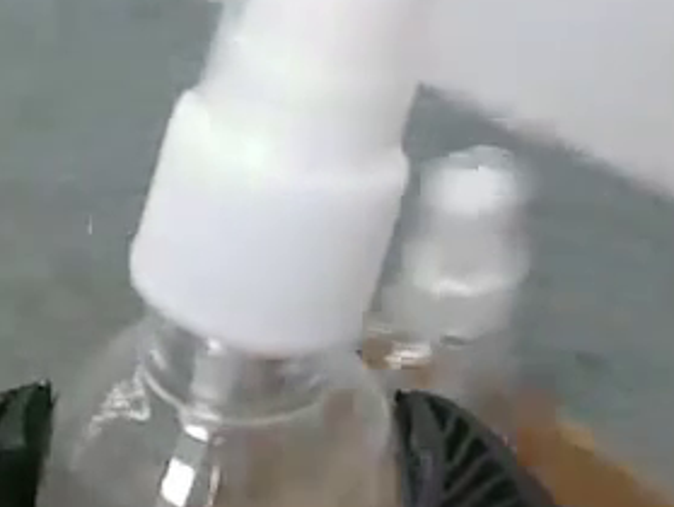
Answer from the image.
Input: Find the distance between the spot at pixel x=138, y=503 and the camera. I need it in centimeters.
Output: Roughly 11.6 centimeters
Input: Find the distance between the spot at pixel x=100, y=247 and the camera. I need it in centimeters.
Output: Roughly 35.7 centimeters
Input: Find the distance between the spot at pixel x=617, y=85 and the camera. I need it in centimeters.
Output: Roughly 45.7 centimeters
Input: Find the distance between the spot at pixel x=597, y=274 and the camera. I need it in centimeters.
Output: Roughly 43.7 centimeters
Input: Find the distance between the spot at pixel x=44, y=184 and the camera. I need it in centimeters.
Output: Roughly 36.6 centimeters
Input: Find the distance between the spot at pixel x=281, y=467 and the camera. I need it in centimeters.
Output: Roughly 11.6 centimeters
